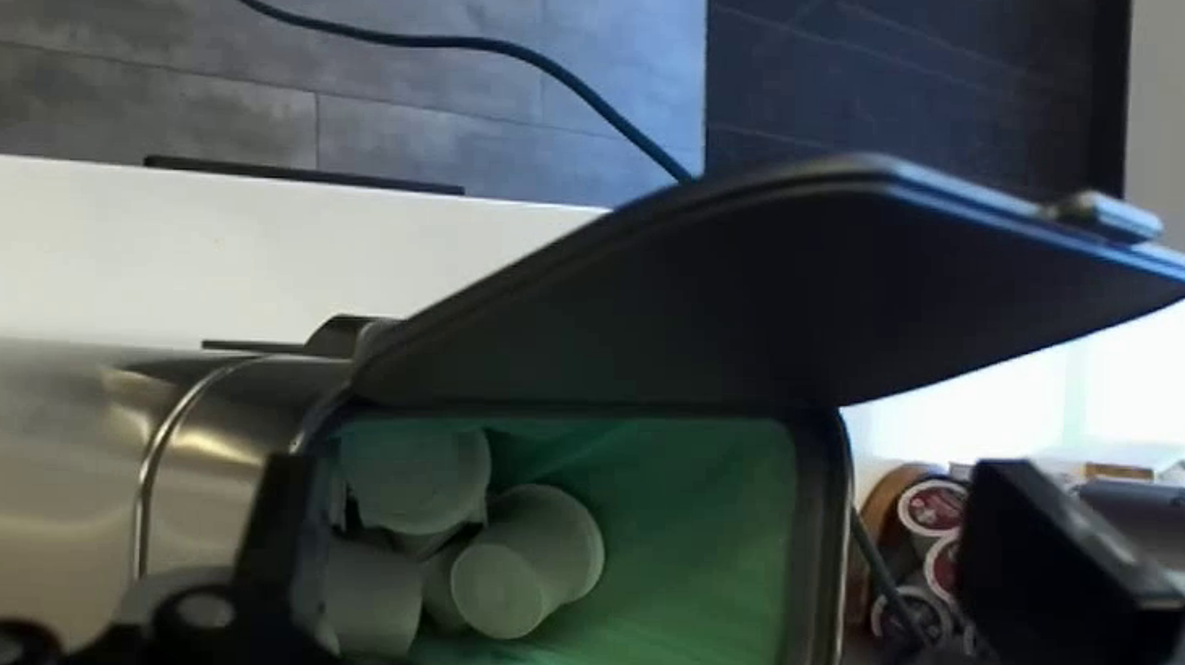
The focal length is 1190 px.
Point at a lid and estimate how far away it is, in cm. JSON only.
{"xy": [819, 283], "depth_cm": 21.9}
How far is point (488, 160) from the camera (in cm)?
184.5
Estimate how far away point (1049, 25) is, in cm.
340.1
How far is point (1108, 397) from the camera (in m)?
1.294
